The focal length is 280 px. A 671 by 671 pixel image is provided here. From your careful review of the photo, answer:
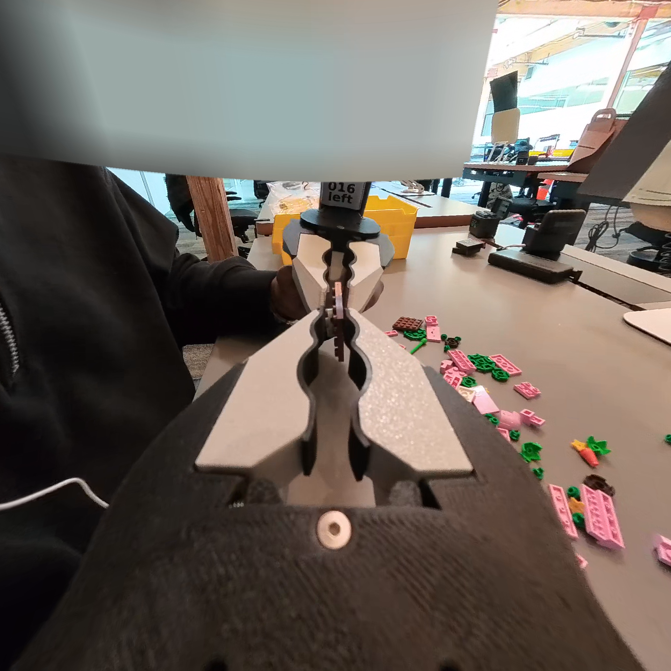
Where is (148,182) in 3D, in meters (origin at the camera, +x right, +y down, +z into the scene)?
(-2.681, -2.181, 4.025)

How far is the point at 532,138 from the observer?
4808 mm

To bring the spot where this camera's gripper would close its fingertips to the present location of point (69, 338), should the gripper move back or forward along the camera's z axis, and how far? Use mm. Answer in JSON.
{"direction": "forward", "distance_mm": 31}

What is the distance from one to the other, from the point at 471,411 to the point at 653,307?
1.778 ft

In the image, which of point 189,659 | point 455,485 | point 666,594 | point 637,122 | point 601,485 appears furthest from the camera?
point 637,122

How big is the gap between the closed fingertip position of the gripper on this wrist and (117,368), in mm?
184

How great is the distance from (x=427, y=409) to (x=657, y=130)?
507mm

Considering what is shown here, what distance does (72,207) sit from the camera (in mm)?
218

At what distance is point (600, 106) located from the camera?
184.74 inches

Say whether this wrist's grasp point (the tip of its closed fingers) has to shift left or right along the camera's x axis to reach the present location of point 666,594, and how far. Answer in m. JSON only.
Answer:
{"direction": "right", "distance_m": 0.174}

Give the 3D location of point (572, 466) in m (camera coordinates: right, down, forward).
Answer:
(0.175, 0.097, 0.208)

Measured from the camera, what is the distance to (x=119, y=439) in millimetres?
199

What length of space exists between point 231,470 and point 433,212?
1.00 m

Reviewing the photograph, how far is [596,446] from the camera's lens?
21.6cm

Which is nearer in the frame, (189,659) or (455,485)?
(189,659)

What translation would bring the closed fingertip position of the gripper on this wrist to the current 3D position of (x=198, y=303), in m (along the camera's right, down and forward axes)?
(-0.182, -0.028, 0.221)

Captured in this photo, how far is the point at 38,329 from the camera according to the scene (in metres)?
0.17

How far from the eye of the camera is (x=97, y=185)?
0.24m

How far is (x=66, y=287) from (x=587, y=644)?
10.89 inches

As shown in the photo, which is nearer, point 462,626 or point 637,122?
point 462,626

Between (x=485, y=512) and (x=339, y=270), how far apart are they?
0.730 feet

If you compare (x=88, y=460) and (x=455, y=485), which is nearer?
(x=455, y=485)

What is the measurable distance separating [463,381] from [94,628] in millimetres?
293

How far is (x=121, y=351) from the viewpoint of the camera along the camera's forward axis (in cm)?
22.5

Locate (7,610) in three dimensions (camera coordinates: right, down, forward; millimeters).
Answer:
(-142, 119, 122)

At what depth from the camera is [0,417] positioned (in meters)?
0.14

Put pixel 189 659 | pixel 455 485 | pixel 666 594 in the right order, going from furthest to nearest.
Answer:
pixel 666 594
pixel 455 485
pixel 189 659
